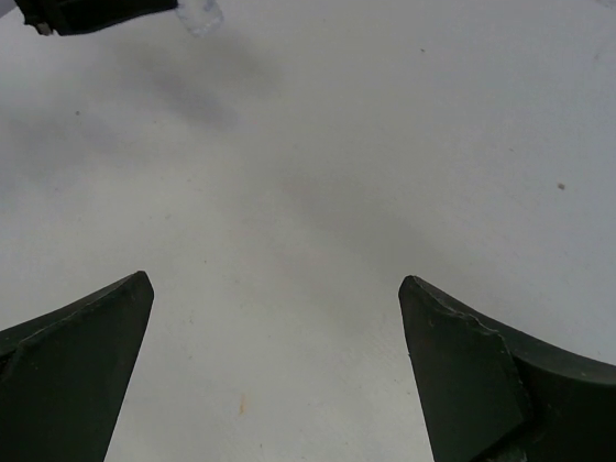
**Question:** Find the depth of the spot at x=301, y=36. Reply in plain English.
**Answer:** From the lens, the spot at x=301, y=36 is about 51.2 centimeters away.

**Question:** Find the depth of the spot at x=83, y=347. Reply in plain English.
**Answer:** From the lens, the spot at x=83, y=347 is about 10.1 centimeters away.

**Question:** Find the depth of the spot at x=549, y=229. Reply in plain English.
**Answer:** From the lens, the spot at x=549, y=229 is about 38.3 centimeters away.

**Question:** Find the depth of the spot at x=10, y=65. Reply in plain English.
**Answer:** From the lens, the spot at x=10, y=65 is about 55.8 centimeters away.

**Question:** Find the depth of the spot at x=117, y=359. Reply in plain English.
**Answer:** From the lens, the spot at x=117, y=359 is about 12.1 centimeters away.

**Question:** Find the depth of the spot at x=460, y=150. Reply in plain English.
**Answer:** From the lens, the spot at x=460, y=150 is about 42.6 centimeters away.

